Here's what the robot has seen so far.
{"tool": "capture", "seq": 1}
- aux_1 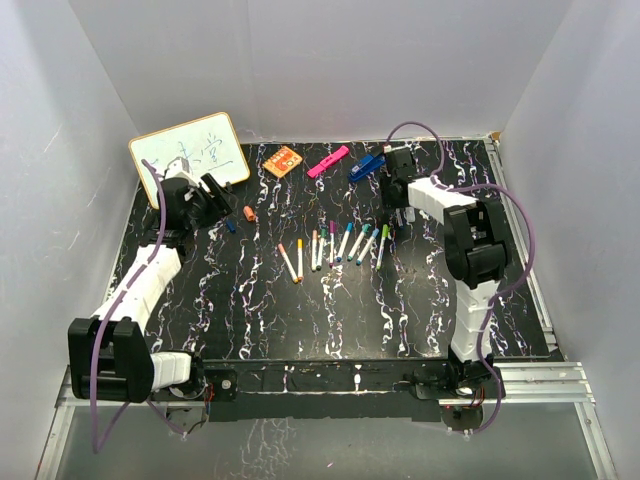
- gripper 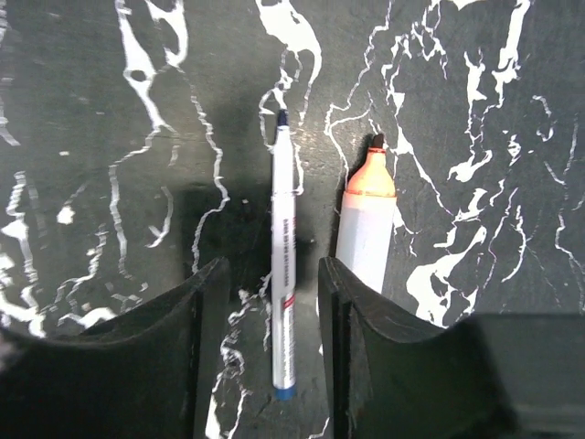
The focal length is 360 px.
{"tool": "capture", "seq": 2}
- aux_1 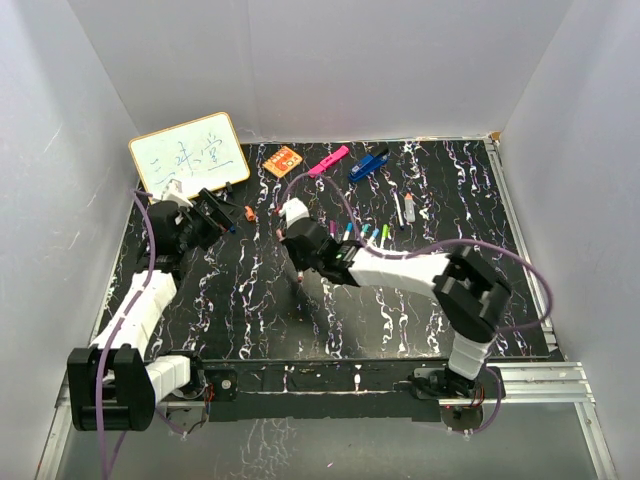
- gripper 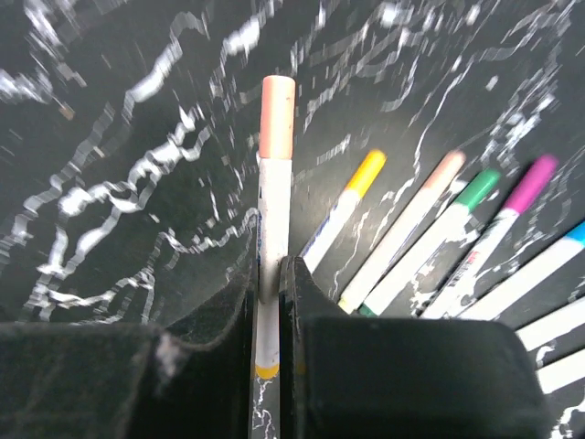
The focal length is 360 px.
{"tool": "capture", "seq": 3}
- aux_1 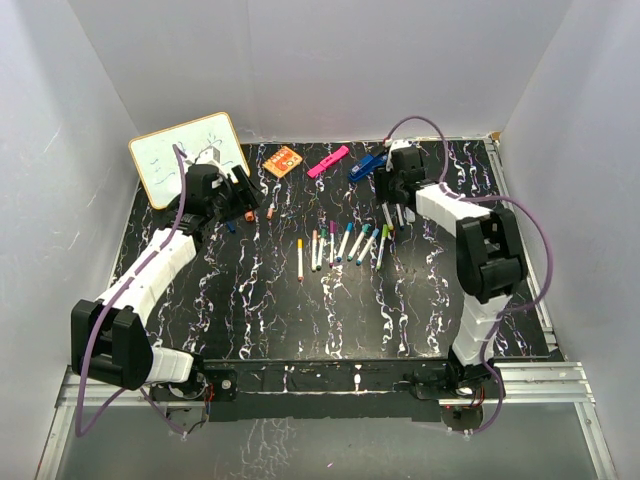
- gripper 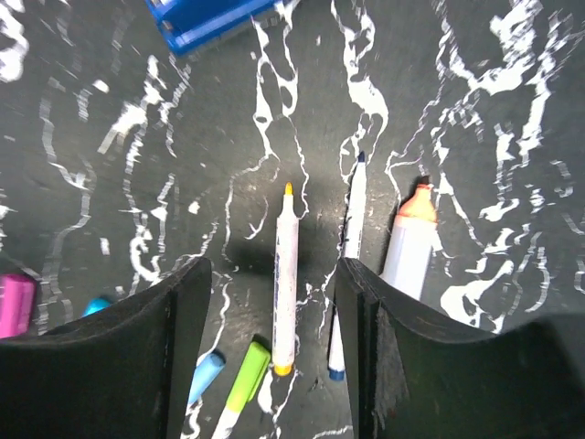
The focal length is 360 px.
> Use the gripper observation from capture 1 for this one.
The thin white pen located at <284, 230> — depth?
approximately 6.2 inches
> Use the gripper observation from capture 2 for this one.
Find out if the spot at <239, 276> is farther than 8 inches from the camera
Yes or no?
no
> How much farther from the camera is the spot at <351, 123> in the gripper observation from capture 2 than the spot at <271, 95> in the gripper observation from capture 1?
3.5 inches
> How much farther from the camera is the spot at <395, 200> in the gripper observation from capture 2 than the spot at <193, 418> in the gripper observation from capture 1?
4.8 inches
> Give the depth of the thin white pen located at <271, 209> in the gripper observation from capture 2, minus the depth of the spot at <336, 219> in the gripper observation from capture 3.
-3.1 inches
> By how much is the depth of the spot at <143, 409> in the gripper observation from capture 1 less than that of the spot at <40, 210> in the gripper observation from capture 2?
6.7 inches
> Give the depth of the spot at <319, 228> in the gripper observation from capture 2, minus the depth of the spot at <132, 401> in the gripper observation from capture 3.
6.3 inches
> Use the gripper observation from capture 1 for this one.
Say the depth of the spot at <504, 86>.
approximately 6.4 inches
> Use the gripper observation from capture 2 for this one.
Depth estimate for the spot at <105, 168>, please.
approximately 9.6 inches
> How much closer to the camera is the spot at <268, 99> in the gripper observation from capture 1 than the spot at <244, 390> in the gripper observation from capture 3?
2.4 inches
